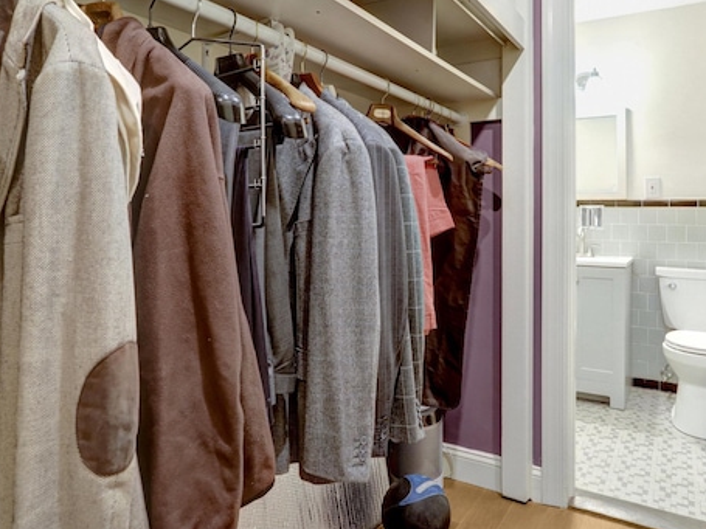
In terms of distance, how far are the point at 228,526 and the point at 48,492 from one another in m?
0.23

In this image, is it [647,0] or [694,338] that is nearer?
[694,338]

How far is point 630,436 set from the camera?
2.51 metres

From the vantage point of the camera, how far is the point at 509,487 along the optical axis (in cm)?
191

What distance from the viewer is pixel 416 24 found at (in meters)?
1.50

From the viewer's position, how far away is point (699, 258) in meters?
2.94

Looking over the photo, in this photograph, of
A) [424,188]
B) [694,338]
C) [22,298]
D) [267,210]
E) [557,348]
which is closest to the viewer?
[22,298]

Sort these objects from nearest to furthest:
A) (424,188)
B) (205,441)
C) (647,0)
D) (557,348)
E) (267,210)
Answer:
(205,441) → (267,210) → (424,188) → (557,348) → (647,0)

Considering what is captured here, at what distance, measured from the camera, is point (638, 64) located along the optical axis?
3184 mm

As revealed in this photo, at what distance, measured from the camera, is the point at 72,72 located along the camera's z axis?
0.58m

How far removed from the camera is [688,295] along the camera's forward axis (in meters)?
2.79

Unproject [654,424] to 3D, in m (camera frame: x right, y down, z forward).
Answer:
(1.71, 0.90, 2.65)

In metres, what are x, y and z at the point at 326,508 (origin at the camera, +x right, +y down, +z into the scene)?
(-0.07, 0.75, 1.55)

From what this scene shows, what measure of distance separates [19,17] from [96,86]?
0.13 m

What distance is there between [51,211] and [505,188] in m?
1.65

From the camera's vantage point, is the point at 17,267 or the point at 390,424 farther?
the point at 390,424

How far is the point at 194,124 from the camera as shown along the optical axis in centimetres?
70

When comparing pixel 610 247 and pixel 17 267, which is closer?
pixel 17 267

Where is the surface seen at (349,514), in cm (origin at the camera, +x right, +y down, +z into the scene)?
(0, 82, 164)

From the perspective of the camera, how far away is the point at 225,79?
0.98 metres

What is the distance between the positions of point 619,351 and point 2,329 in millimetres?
3037

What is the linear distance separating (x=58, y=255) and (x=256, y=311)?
343 mm

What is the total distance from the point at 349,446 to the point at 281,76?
2.54 feet
